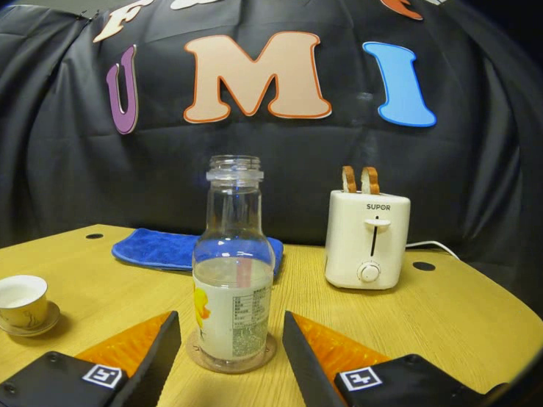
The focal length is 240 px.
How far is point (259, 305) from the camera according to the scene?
13.7cm

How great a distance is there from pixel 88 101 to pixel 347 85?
889 millimetres

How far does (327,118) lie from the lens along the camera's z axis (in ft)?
1.608

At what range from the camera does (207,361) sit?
0.145 metres

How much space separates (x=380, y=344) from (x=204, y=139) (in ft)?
1.906

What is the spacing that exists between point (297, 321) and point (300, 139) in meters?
0.458

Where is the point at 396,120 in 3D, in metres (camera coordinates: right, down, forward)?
(0.291, -0.215, 0.454)

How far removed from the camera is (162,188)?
2.000ft

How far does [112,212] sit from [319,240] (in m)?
0.673

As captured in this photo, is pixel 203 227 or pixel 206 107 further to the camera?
pixel 203 227

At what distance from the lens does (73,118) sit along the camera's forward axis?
2.111 ft

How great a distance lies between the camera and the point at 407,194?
480 mm

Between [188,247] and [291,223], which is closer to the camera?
[188,247]

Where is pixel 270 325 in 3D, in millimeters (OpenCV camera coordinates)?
(3, 153, 228)

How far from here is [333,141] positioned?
1.633ft

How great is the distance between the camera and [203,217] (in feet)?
1.976
